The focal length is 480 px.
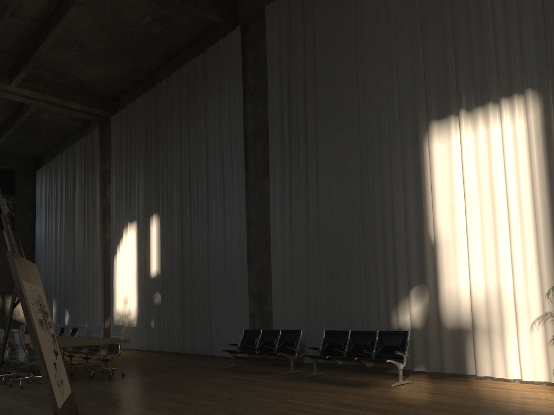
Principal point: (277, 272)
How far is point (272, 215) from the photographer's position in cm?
1120

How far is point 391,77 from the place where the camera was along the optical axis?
897 centimetres

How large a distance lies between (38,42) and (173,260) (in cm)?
723

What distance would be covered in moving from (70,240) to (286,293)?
13308mm

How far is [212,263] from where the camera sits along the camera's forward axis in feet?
42.3

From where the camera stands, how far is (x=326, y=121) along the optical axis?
33.1ft

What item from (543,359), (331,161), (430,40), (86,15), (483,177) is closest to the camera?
(543,359)

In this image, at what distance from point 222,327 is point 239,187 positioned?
367cm

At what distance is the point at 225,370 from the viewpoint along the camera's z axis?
9894 mm

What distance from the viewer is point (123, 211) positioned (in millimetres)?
16958

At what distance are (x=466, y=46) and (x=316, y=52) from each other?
354cm

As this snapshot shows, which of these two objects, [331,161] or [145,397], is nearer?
[145,397]

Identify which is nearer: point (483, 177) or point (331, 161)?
point (483, 177)

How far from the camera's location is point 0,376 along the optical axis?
10025 mm

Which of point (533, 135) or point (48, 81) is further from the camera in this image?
point (48, 81)

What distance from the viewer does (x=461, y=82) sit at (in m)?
7.89

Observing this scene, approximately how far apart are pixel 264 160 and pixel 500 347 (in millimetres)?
6979

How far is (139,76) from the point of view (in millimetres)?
16262

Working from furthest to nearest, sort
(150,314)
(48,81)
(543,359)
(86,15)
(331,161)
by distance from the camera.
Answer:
1. (48,81)
2. (150,314)
3. (86,15)
4. (331,161)
5. (543,359)

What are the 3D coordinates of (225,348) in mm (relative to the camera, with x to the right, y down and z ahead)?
(-1327, 1989, 12340)

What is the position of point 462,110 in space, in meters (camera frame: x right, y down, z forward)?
(3.06, -2.67, 7.86)

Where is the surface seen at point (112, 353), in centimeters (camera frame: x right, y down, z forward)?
(-333, 166, 962)

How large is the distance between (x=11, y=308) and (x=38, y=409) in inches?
177
